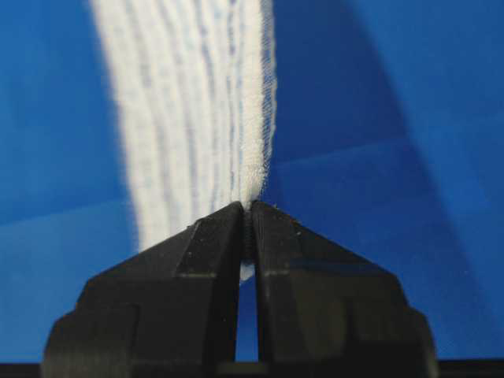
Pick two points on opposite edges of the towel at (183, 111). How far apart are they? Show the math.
Real span ≈ 9.7 cm
Opposite edges: (119, 124), (274, 93)
Span in pixels = √((274 - 119)² + (124 - 93)²) = 158 px
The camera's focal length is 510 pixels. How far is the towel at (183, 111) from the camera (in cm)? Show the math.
Distance from the camera = focal length · real span / span in pixels = 510 · 9.7 / 158 = 31.3 cm
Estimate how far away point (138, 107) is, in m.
0.314
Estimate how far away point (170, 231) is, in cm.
28.5
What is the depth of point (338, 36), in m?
0.323
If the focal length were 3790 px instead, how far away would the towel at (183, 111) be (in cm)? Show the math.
Distance from the camera = focal length · real span / span in pixels = 3790 · 9.7 / 158 = 232.7 cm
